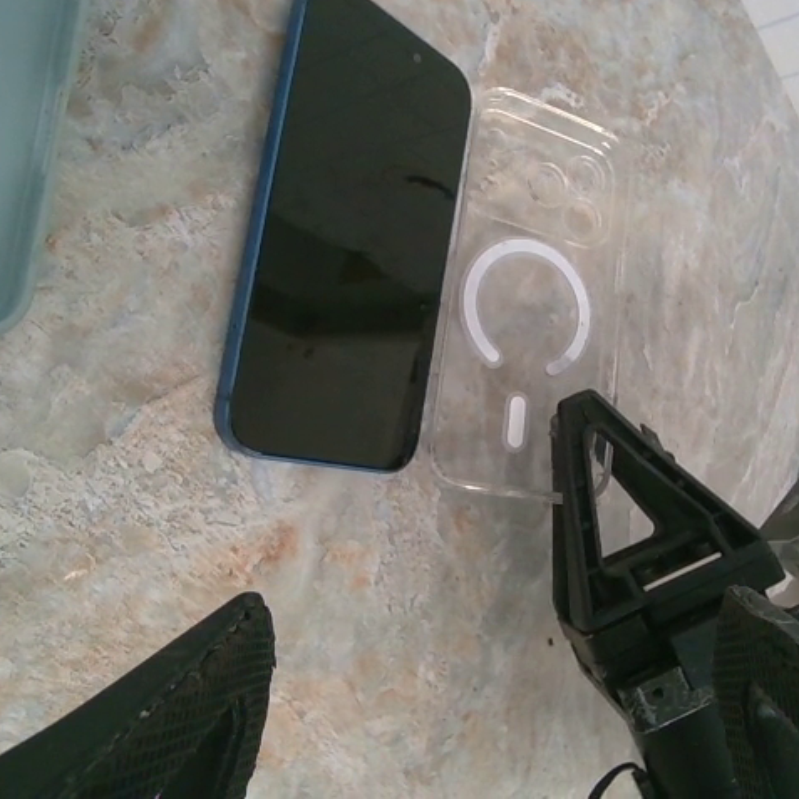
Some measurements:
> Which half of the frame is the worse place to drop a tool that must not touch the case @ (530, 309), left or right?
Right
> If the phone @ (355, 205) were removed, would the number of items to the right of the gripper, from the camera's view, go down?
No
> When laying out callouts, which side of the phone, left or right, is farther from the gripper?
Left
